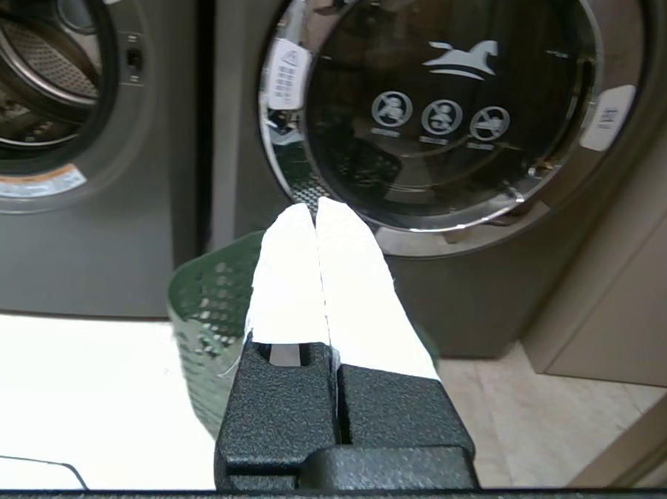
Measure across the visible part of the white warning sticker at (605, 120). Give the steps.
Physical span ≈ 9.6 cm
Edge pixels: (594, 149), (621, 85)
Span in pixels = √((621 - 594)² + (149 - 85)²) = 69 px
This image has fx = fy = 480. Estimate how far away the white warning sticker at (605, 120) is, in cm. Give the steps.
Distance = focal length · physical span / span in pixels = 480 · 9.6 / 69 = 66.8 cm
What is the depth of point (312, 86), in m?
0.69
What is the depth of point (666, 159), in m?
0.76
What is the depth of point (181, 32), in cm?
69.9
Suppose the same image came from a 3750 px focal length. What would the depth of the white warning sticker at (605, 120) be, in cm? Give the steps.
Distance = focal length · physical span / span in pixels = 3750 · 9.6 / 69 = 521.7 cm
